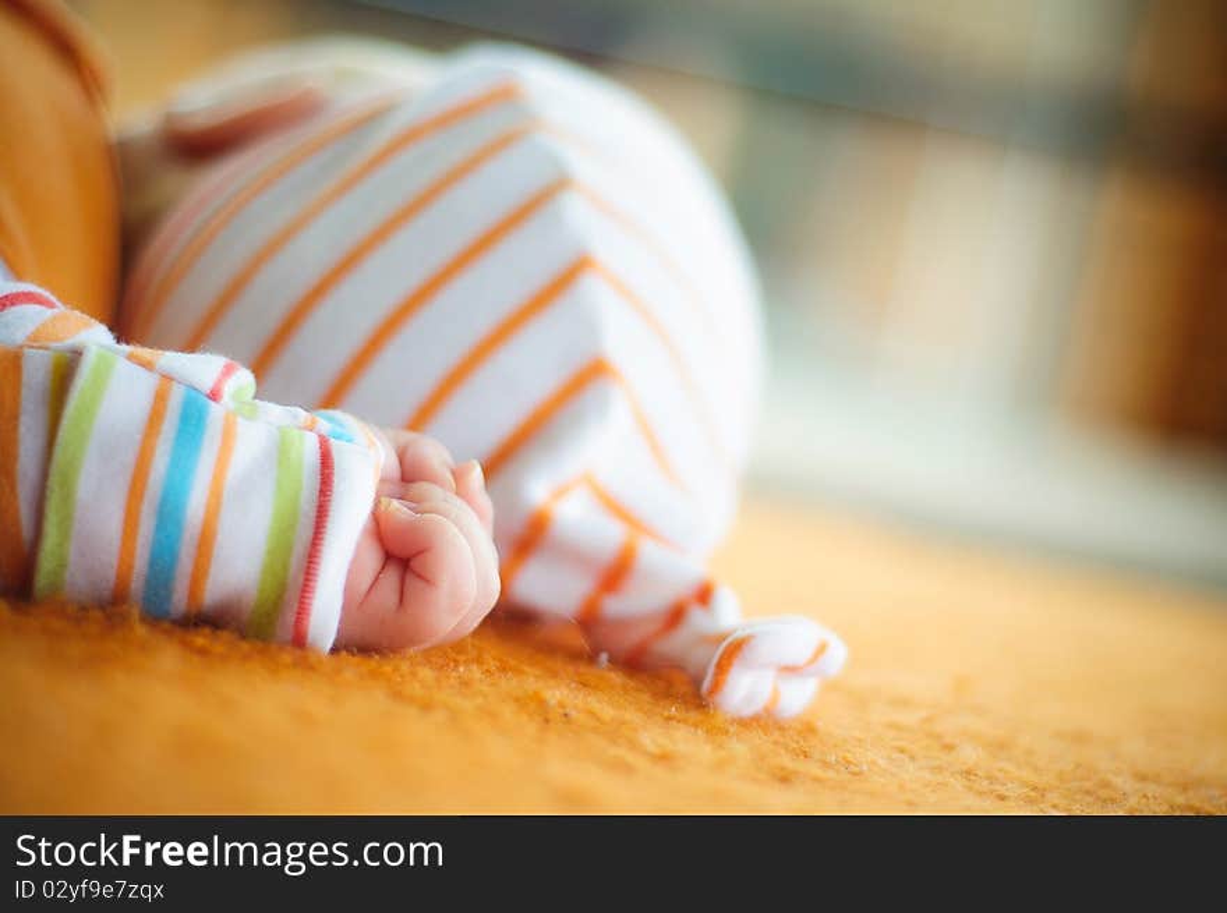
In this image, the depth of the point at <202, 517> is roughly 31.2 cm.
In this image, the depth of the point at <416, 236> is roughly 40.6 cm.
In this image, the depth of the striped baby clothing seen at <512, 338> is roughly 39.2 cm.
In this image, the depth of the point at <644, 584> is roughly 37.9 cm.
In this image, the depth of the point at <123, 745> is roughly 26.6 cm.
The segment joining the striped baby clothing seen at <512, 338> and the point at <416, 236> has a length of 3.6 cm.
